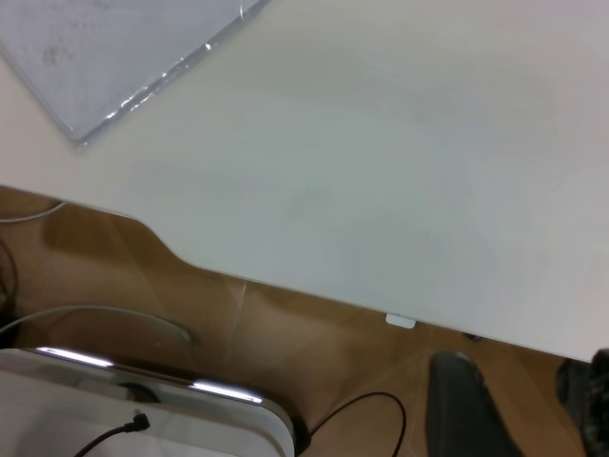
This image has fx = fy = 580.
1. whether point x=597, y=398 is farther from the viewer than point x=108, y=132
no
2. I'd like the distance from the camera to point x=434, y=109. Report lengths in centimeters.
43.5
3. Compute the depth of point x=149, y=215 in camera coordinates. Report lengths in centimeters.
43.1
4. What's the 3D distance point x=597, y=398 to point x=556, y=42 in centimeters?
38.4
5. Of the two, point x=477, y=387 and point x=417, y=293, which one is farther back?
point x=417, y=293
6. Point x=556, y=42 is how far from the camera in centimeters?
43.8
